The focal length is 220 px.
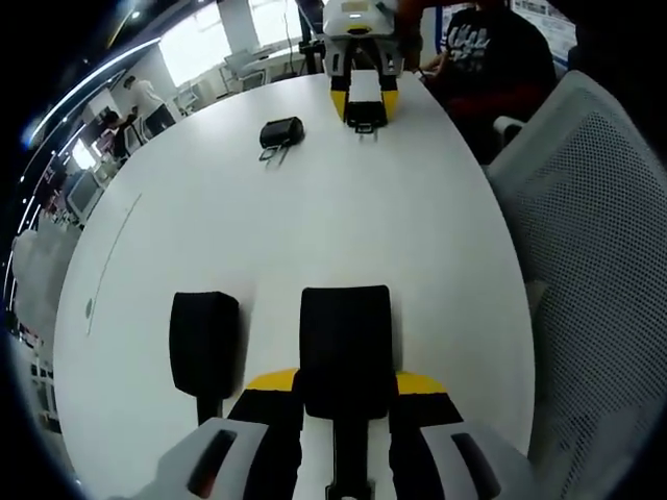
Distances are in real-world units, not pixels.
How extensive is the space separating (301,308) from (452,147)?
0.778ft

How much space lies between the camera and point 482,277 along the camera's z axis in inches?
5.47

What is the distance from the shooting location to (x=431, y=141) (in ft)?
0.707

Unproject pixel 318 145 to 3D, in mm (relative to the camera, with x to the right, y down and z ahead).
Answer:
(-31, -138, 227)

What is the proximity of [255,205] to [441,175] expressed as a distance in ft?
0.590

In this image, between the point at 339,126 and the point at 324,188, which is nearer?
the point at 324,188

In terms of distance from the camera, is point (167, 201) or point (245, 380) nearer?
point (245, 380)

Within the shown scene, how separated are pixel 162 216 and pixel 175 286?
0.131 metres

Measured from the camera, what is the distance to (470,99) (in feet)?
1.548

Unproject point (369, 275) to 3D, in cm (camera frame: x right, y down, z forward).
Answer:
(1.6, 0.7, 14.9)

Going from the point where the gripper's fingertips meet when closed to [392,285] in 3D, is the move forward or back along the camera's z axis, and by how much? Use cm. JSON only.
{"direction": "forward", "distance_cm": 2.9}

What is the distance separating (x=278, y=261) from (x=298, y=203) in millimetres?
58

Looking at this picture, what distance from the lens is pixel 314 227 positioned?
17.2cm

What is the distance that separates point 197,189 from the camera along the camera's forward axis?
223mm

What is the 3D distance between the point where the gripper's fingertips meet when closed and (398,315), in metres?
0.045

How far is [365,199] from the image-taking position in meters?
0.180

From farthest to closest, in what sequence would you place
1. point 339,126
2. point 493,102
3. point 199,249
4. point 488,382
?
1. point 493,102
2. point 339,126
3. point 199,249
4. point 488,382

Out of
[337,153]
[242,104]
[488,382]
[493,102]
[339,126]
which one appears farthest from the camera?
[493,102]

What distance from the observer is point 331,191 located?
188 mm

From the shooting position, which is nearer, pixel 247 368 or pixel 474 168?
pixel 247 368

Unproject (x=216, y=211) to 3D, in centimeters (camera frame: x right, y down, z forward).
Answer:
(-13.4, -5.5, 19.7)

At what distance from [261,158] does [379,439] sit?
28.9cm

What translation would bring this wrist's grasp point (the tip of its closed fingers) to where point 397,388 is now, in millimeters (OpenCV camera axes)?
(19, -5, -31)

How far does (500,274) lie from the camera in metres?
0.138

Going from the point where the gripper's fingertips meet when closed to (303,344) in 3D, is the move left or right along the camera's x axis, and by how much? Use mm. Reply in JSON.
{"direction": "left", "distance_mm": 24}

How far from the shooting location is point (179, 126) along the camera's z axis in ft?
1.374

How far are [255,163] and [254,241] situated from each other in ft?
0.389
